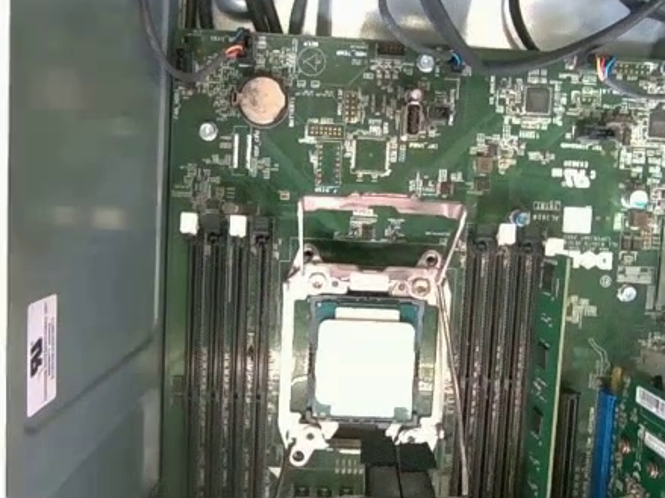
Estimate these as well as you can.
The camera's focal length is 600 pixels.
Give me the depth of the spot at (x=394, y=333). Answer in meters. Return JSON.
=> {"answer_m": 0.268}
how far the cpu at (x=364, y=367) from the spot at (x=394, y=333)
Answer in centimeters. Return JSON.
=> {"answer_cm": 2.0}
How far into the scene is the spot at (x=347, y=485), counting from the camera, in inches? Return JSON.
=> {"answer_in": 11.2}
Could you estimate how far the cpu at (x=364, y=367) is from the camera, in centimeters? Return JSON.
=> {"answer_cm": 27.0}
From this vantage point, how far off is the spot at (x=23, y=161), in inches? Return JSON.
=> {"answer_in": 5.6}
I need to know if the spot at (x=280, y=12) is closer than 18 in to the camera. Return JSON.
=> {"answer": true}
